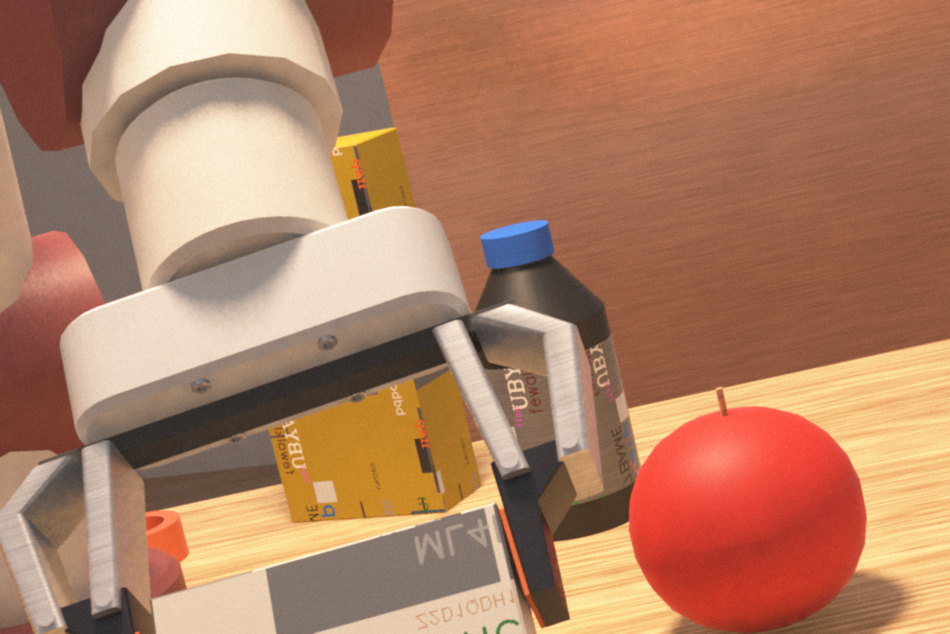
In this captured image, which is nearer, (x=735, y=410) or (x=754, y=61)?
(x=735, y=410)

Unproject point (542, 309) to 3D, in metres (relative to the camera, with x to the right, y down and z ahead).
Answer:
(0.029, -0.003, 0.902)

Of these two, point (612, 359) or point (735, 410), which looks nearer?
point (735, 410)

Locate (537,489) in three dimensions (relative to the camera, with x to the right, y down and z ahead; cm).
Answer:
(1.5, 4.1, 51.2)

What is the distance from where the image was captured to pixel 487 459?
107.8 centimetres

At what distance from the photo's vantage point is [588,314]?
907 mm

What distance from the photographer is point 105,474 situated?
1.757 ft

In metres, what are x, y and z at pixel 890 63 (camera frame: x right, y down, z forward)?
(0.388, -0.237, 1.993)

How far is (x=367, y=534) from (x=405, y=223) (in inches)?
18.32

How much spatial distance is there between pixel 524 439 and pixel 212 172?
37.7cm

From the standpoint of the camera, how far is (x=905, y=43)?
6.527ft

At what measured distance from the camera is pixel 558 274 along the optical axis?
2.995 feet

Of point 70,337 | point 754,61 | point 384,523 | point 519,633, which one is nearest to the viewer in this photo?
point 519,633

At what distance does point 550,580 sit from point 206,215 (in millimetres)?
133

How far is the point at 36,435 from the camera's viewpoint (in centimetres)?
83.7

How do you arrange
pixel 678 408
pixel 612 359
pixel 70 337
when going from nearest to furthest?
pixel 70 337 < pixel 612 359 < pixel 678 408

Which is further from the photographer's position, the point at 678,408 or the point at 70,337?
the point at 678,408

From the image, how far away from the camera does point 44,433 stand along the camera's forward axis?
2.752 ft

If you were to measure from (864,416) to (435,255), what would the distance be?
492mm

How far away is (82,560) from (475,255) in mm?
1205

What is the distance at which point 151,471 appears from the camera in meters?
4.673

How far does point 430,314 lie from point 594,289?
4.945 feet

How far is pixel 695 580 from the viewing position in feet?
2.397
